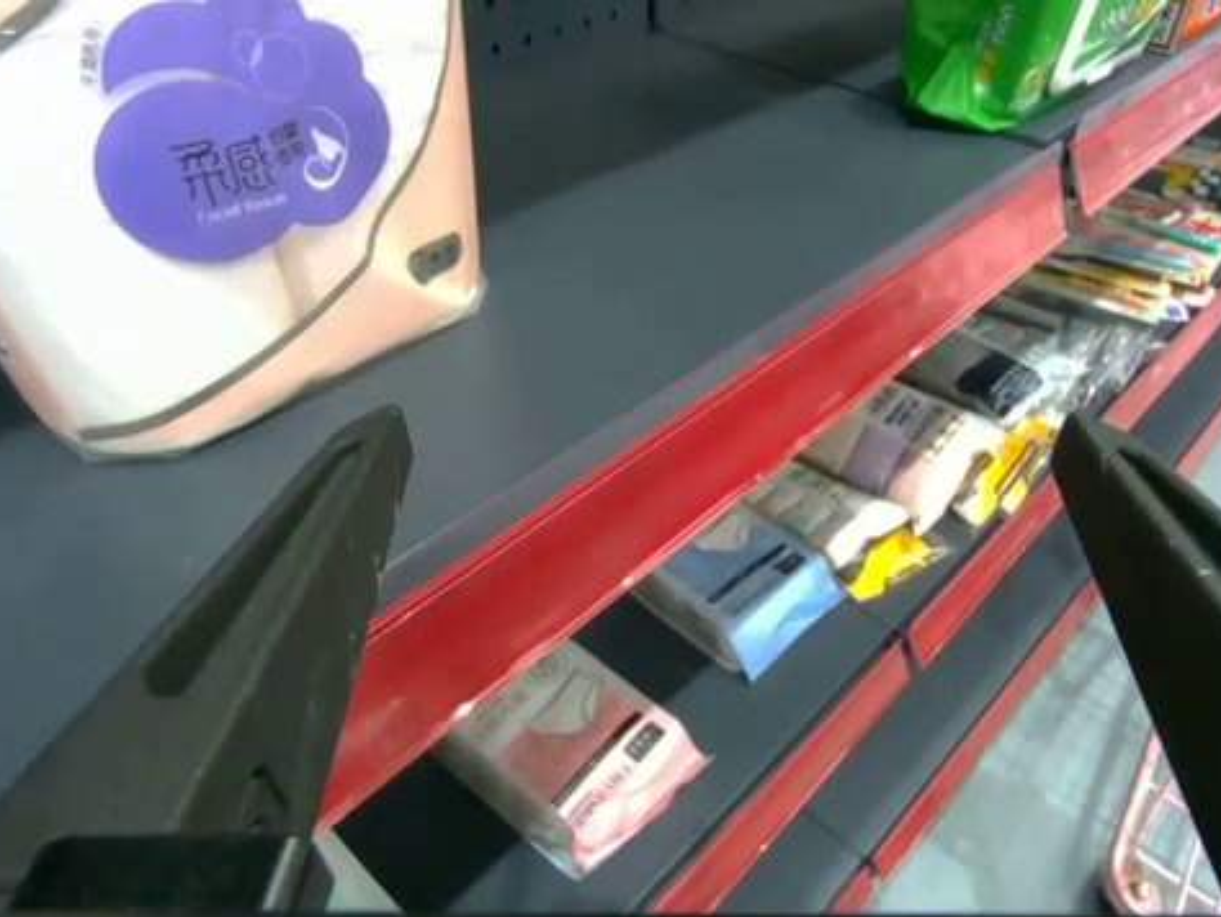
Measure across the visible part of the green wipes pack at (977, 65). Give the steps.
Physical span ≈ 12.4 cm
Edges: (902, 65), (1116, 65)
Apparent span = 1116 - 902 = 214 px
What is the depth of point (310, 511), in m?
0.105
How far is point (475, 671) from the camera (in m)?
0.250
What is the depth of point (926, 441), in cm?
80.3
